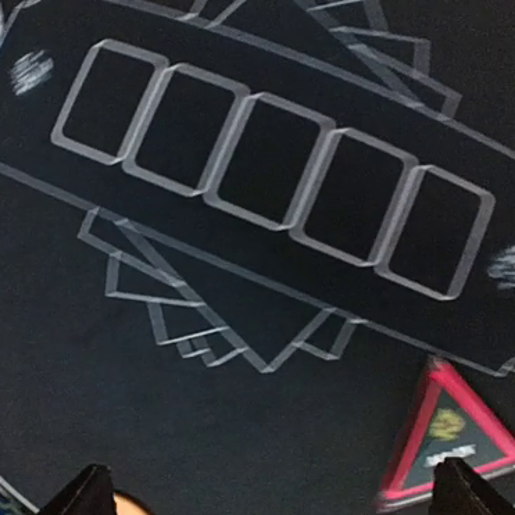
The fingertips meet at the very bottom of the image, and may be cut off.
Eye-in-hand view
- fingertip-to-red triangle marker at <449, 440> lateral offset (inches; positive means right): 2.8
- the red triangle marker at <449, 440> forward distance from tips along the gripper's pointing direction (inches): 2.4
